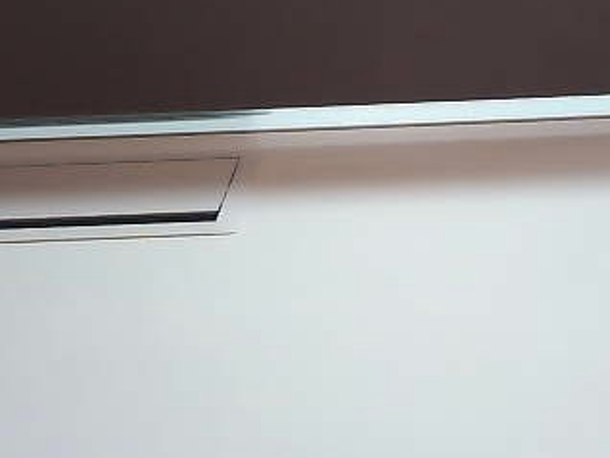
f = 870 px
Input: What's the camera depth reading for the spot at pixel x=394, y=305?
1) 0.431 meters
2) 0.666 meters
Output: 1
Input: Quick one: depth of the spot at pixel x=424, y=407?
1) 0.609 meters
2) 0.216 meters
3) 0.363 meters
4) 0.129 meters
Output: 3
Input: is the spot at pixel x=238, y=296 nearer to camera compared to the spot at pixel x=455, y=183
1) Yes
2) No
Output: 1
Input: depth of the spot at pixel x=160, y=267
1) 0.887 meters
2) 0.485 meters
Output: 2
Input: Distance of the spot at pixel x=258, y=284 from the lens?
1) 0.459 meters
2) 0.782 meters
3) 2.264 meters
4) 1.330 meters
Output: 1
